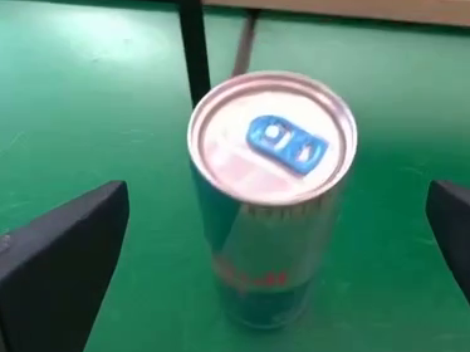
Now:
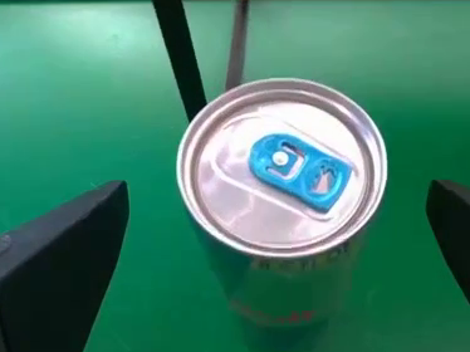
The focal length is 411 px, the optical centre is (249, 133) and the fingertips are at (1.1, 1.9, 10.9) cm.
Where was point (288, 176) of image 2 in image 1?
[277, 146]
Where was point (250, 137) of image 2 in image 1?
[248, 115]
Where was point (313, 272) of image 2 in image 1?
[290, 223]
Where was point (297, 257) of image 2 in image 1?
[278, 206]
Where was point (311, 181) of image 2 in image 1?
[295, 151]
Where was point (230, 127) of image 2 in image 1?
[233, 107]
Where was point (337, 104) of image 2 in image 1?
[320, 95]
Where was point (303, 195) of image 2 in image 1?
[287, 161]
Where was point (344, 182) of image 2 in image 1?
[322, 154]
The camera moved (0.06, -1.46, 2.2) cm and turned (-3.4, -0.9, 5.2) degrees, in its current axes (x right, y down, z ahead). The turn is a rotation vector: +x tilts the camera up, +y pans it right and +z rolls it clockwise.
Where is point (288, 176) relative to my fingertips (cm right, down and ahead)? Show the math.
Match in image 1: (277, 146)
Lens distortion: small
Corrected for the turn = (277, 146) rotated by (3.4, 0.9, -5.2) degrees = (283, 119)
Parallax in y = 119 - 176 = -57 px
Pixels from centre = 119 - 133 = -14 px
Depth = (focal length × move down - pixels from centre × move ahead) / parallax = (411 × (-1.46) - (-14) × 2.2) / (-57) = (-600.06 - (-30.8)) / (-57) = -569.26 / (-57) = 10.0 cm
Right of the camera = (x - centre x) × depth / focal length = (288 - 249) × 10.0 / 411 = 0.9 cm
Down from the camera = (y - centre y) × depth / focal length = (176 - 133) × 10.0 / 411 = 1.0 cm
From the fingertips = (right, down, depth) - fingertips = (0.9, 1.0, 10.0) - (1.1, 1.9, 10.9) = (-0.2, -0.9, -0.9) cm
If I closed now, would that point be between the fingertips? maybe
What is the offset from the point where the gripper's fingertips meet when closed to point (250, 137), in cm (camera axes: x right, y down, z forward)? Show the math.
Match in image 1: (248, 115)
Lens distortion: small
Corrected for the turn = (248, 115) rotated by (3.4, 0.9, -5.2) degrees = (252, 90)
Parallax in y = 90 - 137 = -47 px
Pixels from centre = 90 - 133 = -43 px
Depth = (focal length × move down - pixels from centre × move ahead) / parallax = (411 × (-1.46) - (-43) × 2.2) / (-47) = (-600.06 - (-94.6)) / (-47) = -505.46 / (-47) = 10.8 cm
Right of the camera = (x - centre x) × depth / focal length = (250 - 249) × 10.8 / 411 = 0.0 cm
Down from the camera = (y - centre y) × depth / focal length = (137 - 133) × 10.8 / 411 = 0.1 cm
From the fingertips = (right, down, depth) - fingertips = (0.0, 0.1, 10.8) - (1.1, 1.9, 10.9) = (-1.1, -1.8, -0.1) cm
If I closed now, would that point be between the fingertips? maybe
